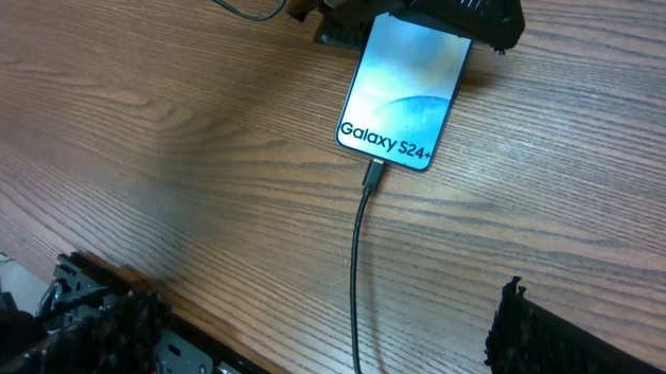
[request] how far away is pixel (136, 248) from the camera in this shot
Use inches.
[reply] It's 15.0 in away.
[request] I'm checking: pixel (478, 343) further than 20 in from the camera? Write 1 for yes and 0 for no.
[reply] 0
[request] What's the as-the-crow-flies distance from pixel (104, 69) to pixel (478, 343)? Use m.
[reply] ~0.487 m
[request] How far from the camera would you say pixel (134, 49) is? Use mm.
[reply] Estimated at 392 mm.
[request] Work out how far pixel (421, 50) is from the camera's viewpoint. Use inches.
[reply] Close to 9.8 in.
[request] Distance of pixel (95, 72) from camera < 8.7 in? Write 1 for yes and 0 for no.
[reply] 0
